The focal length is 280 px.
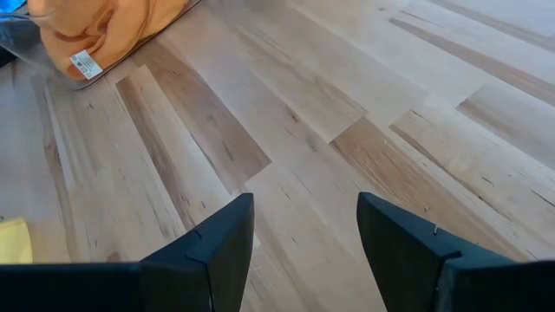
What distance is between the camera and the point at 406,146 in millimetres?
213

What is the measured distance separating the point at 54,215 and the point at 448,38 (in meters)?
0.405

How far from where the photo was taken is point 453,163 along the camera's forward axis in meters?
0.198

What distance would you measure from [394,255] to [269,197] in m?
0.150

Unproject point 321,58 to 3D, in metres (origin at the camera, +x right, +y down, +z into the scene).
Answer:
(0.037, -0.098, 0.280)

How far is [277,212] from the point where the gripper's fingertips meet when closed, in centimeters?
10.8

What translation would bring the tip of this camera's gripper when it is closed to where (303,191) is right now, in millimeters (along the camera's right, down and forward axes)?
(4, 8, 107)

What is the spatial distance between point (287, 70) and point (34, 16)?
294 mm

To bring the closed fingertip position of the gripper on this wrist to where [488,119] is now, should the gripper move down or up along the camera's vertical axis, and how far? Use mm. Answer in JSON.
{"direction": "up", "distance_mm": 47}

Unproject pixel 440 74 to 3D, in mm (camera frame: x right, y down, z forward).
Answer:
(133, -70, 236)

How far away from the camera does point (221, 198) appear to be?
23.2cm

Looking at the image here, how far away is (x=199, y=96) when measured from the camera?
0.978 ft

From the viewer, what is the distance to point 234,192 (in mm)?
231

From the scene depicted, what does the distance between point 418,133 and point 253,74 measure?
0.559 ft

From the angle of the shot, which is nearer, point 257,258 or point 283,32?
point 257,258

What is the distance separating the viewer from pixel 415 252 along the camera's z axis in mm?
68

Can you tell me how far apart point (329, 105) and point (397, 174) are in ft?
0.279

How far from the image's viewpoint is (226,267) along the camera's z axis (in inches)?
2.76

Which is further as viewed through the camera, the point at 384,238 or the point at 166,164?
the point at 166,164

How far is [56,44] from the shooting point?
329 millimetres

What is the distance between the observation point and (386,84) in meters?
0.245

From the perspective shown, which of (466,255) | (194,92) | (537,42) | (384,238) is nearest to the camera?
(466,255)

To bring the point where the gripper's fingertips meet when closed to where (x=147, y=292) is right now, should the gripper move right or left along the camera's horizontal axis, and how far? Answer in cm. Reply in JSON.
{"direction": "left", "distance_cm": 2.9}

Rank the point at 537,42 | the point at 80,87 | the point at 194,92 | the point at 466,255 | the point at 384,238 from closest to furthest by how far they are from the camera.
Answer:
the point at 466,255
the point at 384,238
the point at 537,42
the point at 194,92
the point at 80,87

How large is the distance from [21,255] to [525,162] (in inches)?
15.58

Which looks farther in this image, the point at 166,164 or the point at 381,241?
the point at 166,164

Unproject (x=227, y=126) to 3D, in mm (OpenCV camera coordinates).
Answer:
(-53, -28, 267)
